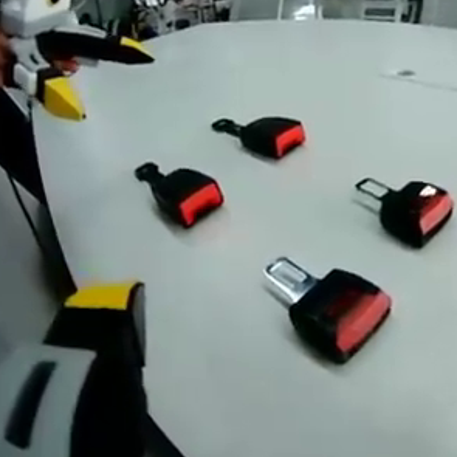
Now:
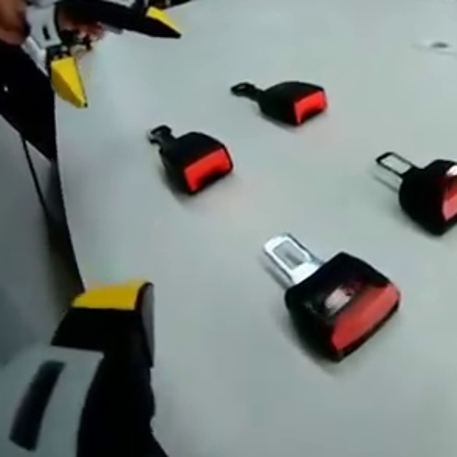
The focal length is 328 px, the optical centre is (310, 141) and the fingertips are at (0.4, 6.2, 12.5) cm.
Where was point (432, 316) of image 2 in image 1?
[422, 321]
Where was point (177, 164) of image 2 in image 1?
[171, 199]
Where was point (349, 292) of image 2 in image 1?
[348, 302]
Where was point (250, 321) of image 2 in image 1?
[253, 337]
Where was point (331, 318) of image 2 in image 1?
[334, 326]
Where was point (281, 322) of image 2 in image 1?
[285, 335]
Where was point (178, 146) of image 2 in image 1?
[169, 182]
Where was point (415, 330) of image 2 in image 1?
[407, 335]
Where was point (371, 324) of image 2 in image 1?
[367, 329]
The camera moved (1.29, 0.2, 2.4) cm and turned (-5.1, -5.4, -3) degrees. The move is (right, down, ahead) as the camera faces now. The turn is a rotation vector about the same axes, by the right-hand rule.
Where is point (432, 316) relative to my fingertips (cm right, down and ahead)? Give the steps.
Same point in image 1: (422, 321)
Lens distortion: too large to triangulate
Depth ≈ 15.9 cm
Right of the camera ≈ 7.0 cm
Down from the camera ≈ 10.0 cm
From the fingertips = (right, down, depth) − fingertips = (7.0, 10.0, 15.9) − (0.4, 6.2, 12.5) = (6.6, 3.8, 3.4) cm
Would closing now pinch that exact spot? no
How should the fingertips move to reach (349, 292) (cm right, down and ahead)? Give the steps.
Same point in image 1: (348, 302)
Lens distortion: too large to triangulate
Depth ≈ 15.6 cm
Right of the camera ≈ 2.0 cm
Down from the camera ≈ 7.8 cm
From the fingertips = (right, down, depth) − fingertips = (2.0, 7.8, 15.6) − (0.4, 6.2, 12.5) = (1.6, 1.6, 3.1) cm
Would closing now pinch that exact spot? no
